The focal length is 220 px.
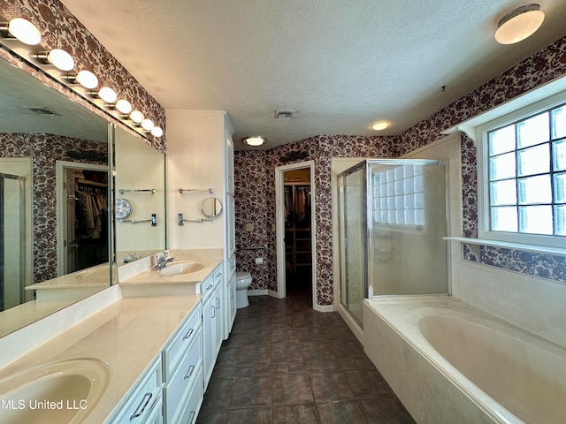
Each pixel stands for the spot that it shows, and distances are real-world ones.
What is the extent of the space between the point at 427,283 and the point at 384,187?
3.63 feet

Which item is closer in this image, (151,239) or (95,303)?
(95,303)

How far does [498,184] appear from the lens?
1834mm

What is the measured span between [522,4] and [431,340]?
85.9 inches

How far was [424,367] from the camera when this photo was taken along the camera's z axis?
1.35 metres

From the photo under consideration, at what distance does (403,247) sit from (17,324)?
113 inches

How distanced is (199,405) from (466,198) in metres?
2.72

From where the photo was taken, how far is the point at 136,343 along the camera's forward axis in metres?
0.94

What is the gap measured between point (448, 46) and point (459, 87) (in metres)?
0.65

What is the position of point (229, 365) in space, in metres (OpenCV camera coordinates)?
(-0.48, 1.37, 1.98)

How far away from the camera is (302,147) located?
3.24 metres

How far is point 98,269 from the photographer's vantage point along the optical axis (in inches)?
52.7

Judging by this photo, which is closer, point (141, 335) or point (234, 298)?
point (141, 335)

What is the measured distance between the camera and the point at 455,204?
2.17m

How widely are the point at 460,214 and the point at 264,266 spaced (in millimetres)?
2685

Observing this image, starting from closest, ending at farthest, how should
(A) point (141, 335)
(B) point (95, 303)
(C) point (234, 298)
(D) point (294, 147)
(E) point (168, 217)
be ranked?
(A) point (141, 335)
(B) point (95, 303)
(E) point (168, 217)
(C) point (234, 298)
(D) point (294, 147)

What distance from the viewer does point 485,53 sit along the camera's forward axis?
151 centimetres

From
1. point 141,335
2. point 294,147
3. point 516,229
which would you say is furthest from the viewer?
point 294,147

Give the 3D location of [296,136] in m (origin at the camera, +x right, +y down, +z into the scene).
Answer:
(0.19, -1.05, 3.09)

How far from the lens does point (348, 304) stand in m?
2.81

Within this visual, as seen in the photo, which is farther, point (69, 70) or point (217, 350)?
point (217, 350)

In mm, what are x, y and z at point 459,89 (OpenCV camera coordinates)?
(1549, -1076, 1950)

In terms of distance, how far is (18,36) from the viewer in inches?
35.2
